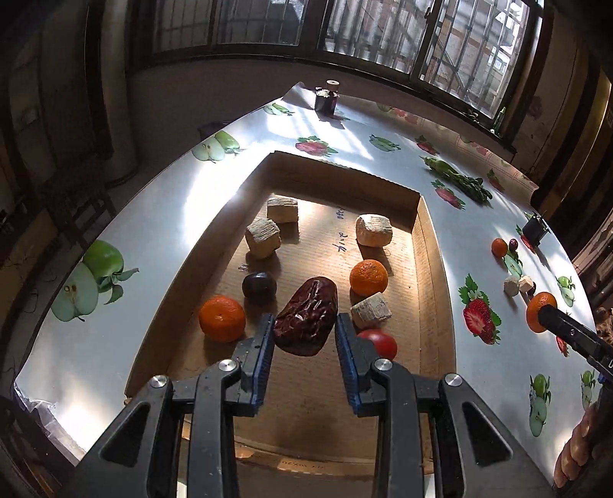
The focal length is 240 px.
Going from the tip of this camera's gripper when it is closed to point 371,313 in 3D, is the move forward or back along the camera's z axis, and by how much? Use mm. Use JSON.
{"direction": "forward", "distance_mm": 32}

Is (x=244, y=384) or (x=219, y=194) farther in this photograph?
(x=219, y=194)

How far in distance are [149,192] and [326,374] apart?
0.826 feet

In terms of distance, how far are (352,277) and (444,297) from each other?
8.6cm

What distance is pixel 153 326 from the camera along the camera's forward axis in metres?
0.122

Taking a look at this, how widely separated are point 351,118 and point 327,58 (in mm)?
862

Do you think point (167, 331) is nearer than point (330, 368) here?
Yes

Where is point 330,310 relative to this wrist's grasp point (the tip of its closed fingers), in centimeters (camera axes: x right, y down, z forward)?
(1.3, -0.9, -1.7)

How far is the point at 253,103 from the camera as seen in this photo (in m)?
1.151

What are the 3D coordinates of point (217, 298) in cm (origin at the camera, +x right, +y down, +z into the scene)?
(-6.1, 2.8, 15.4)

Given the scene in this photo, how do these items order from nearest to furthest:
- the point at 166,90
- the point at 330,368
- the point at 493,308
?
the point at 330,368
the point at 493,308
the point at 166,90

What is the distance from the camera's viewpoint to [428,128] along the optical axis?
543mm

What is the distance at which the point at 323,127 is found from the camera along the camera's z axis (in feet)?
1.532

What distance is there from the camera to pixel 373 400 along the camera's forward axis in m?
0.065

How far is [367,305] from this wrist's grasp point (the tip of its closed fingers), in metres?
0.058

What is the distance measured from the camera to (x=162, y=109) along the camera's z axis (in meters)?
1.197

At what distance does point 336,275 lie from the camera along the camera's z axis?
21.1cm

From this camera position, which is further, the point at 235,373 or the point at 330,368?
the point at 330,368

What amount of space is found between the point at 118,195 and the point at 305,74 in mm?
1501

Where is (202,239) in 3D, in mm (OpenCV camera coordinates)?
(-81, -14, 173)

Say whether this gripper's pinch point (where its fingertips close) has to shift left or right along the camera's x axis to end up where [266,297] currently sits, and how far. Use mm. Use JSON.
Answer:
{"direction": "left", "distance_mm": 29}

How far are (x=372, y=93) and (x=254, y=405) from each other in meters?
1.353

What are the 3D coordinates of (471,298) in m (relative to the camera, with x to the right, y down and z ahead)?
(0.198, 0.048, 0.228)

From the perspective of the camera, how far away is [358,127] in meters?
0.515

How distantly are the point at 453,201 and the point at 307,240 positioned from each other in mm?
316

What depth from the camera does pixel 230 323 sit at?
14.6 centimetres

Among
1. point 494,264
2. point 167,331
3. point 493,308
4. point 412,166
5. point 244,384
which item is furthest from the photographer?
point 412,166
